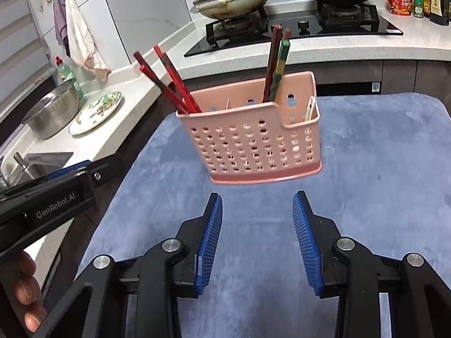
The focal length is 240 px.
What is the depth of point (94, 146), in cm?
46.3
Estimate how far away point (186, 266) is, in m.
0.073
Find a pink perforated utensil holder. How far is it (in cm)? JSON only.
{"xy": [252, 140], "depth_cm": 32.2}
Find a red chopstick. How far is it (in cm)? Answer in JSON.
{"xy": [175, 78], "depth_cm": 32.4}
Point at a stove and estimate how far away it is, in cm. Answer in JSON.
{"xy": [361, 19], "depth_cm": 72.0}
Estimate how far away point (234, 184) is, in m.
0.383
